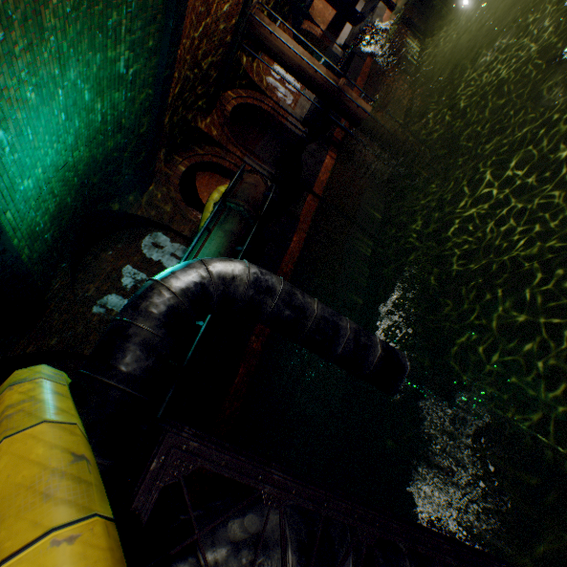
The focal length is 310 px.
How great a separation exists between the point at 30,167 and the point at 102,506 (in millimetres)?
5510

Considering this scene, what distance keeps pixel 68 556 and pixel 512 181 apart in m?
12.7

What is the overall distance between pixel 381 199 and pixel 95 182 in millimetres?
11792

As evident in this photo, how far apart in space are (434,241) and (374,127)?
564 centimetres

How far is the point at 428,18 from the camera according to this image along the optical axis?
2638cm

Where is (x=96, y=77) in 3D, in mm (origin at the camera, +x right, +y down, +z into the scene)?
(-3235, -3539, 5178)

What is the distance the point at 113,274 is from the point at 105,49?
21.7 feet

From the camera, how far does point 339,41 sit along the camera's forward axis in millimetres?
22659

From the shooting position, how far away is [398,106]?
60.9 feet

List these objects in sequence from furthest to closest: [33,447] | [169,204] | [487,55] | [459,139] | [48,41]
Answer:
[487,55], [459,139], [169,204], [48,41], [33,447]

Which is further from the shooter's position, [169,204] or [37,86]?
[169,204]

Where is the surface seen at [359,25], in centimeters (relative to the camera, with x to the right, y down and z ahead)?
(589, -2032, 2420)

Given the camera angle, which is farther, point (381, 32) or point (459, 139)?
point (381, 32)

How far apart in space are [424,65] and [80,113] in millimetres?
24053

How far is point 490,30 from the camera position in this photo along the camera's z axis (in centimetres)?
1708

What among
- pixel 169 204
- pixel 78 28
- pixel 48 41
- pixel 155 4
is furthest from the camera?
pixel 169 204

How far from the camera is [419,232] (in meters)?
12.2

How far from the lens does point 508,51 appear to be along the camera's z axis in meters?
14.4

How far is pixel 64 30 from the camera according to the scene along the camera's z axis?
4.04m

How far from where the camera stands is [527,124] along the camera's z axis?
10.7 m

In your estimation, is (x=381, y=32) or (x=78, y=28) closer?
(x=78, y=28)

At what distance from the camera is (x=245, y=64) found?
1452cm

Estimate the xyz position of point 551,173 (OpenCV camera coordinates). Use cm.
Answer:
(758, -312, 888)
